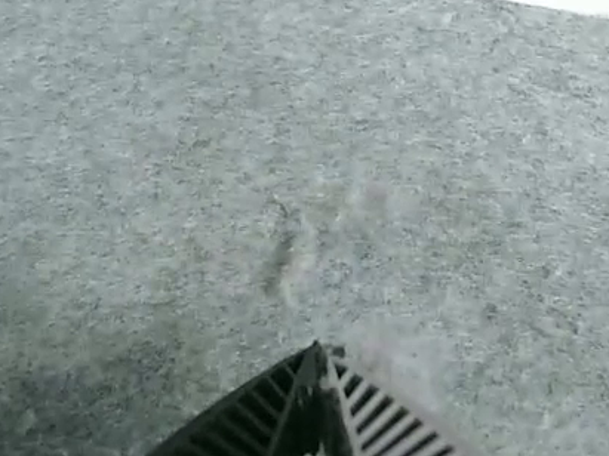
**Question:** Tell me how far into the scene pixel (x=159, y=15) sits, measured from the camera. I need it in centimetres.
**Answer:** 33.7cm

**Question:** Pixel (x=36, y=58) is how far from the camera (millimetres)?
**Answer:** 311mm

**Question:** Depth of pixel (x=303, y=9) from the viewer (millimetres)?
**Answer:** 346mm

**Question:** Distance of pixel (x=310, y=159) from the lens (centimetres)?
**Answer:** 27.4cm

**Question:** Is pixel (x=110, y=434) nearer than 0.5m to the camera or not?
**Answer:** yes

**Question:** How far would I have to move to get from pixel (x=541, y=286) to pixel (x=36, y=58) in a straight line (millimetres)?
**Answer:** 238mm

